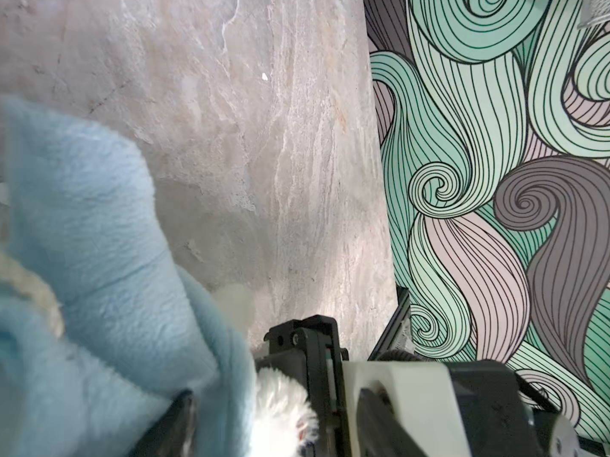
Check which of point (x=344, y=27) and point (x=375, y=337) is farther from the camera.
(A) point (x=375, y=337) (B) point (x=344, y=27)
Answer: (A) point (x=375, y=337)
Check which of point (x=480, y=104) and point (x=303, y=139) is farther from the camera.
(A) point (x=480, y=104) (B) point (x=303, y=139)
Answer: (A) point (x=480, y=104)
Check which of point (x=178, y=169) and point (x=538, y=68) is farther from the camera.
(A) point (x=178, y=169) (B) point (x=538, y=68)
Answer: (B) point (x=538, y=68)
How far away from the viewer does point (x=300, y=214) sit?
(A) 0.370 m (B) 0.085 m (C) 0.178 m
Answer: (A) 0.370 m
